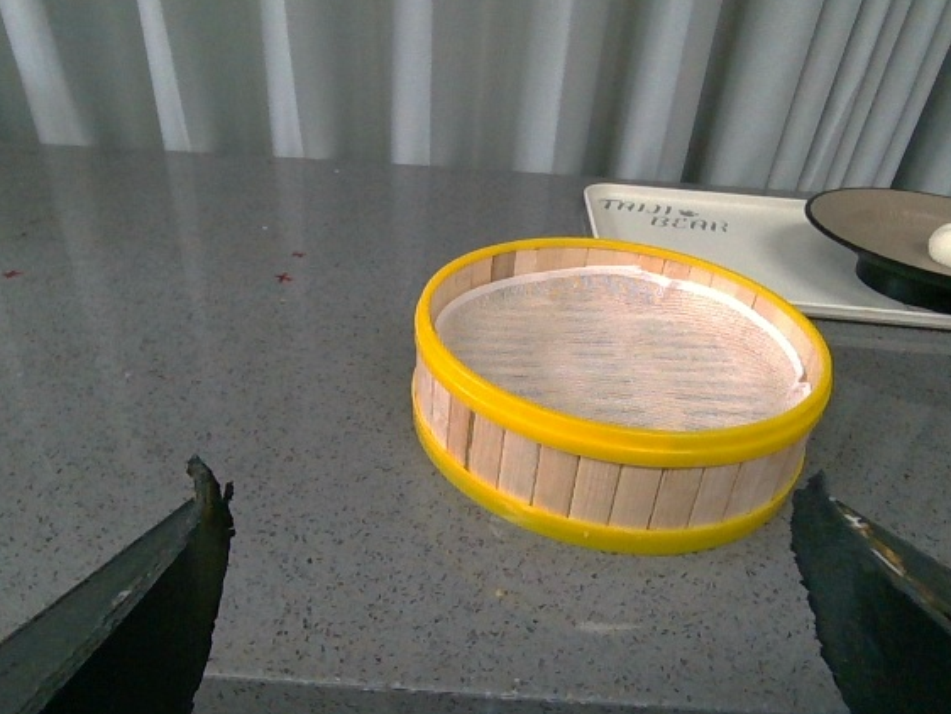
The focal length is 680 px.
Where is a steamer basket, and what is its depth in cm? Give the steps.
Location: (601, 486)
Endpoints: (417, 350), (806, 439)
Size in the image = √((806 − 417)² + (439 − 350)²) = 399 px
True size ≈ 18.2 cm
Depth = focal length × true size ÷ size in the image = 680 × 18.2 ÷ 399 = 31.0 cm
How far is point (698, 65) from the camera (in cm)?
71.7
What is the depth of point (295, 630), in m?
0.262
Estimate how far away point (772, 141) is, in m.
0.762
